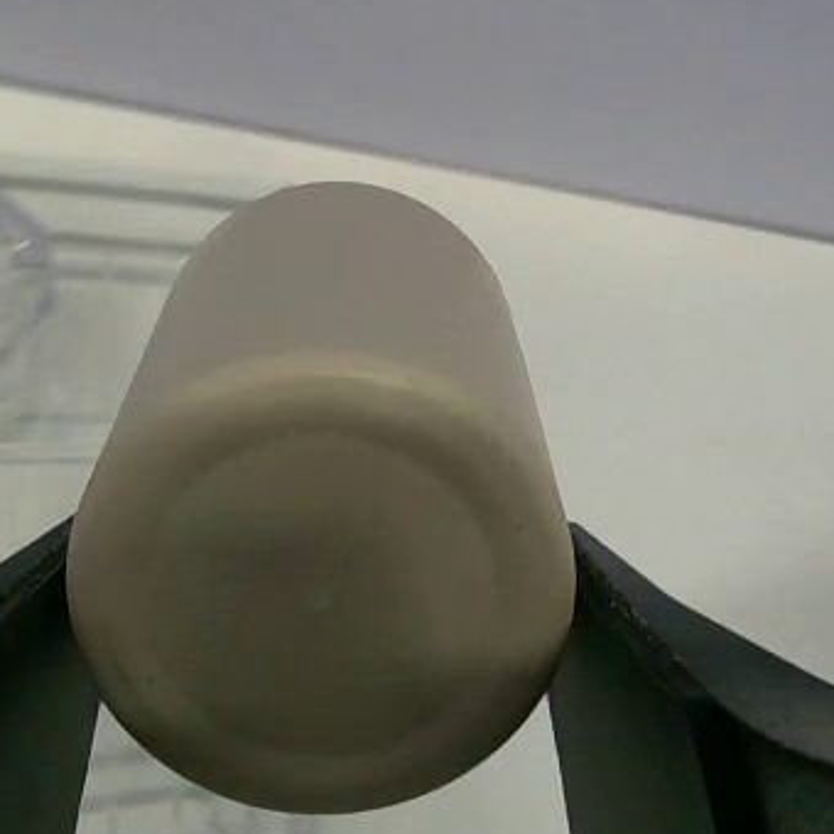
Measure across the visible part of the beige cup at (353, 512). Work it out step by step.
Real size ≈ 5.5 cm
Edge pixels: (121, 413), (570, 605)
Size in pixels = √((570 − 121)² + (605 − 413)²) = 488 px
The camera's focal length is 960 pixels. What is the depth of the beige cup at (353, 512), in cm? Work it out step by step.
Distance = focal length × real size ÷ size in pixels = 960 × 5.5 ÷ 488 = 10.8 cm
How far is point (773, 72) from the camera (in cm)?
45.4
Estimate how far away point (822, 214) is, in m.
0.631
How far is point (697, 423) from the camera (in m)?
0.595
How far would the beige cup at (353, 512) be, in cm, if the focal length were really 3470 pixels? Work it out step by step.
Distance = focal length × real size ÷ size in pixels = 3470 × 5.5 ÷ 488 = 39.1 cm
